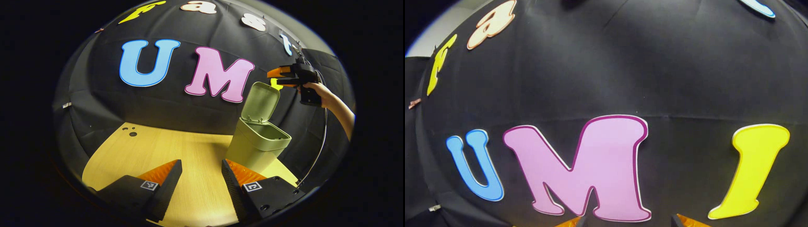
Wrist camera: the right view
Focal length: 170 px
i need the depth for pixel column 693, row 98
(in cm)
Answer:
roughly 26 centimeters
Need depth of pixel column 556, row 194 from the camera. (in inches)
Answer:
roughly 14 inches
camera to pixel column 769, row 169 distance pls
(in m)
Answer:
roughly 0.22 meters
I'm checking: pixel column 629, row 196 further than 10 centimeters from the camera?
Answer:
yes
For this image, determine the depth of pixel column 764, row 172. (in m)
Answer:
roughly 0.22 meters
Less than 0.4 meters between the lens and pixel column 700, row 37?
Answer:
yes
